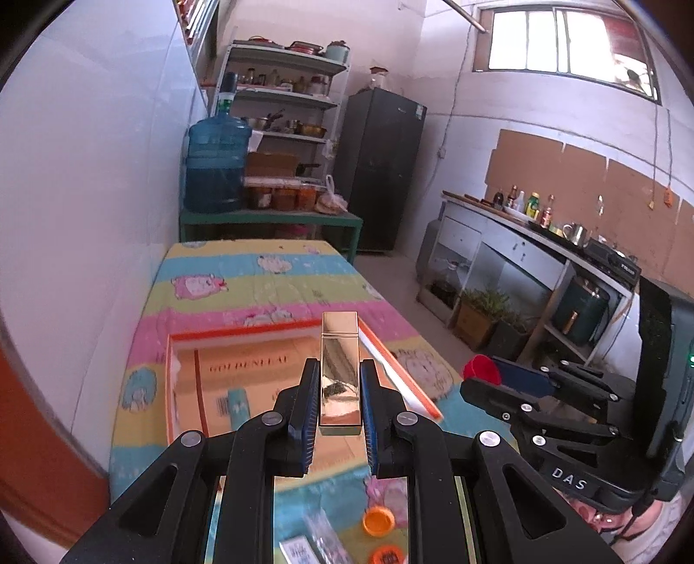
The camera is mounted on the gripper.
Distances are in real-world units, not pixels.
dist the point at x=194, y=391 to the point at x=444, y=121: 264 cm
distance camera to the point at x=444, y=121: 193 cm
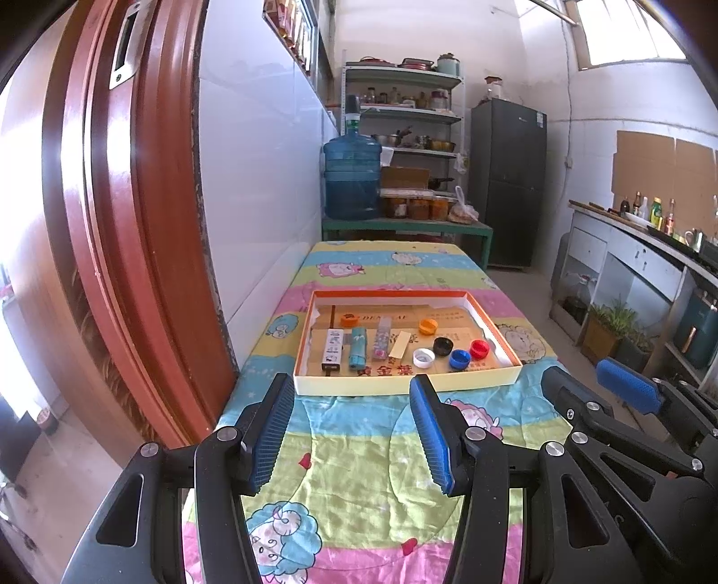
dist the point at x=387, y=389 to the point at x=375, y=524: 16 cm
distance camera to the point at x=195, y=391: 27 cm
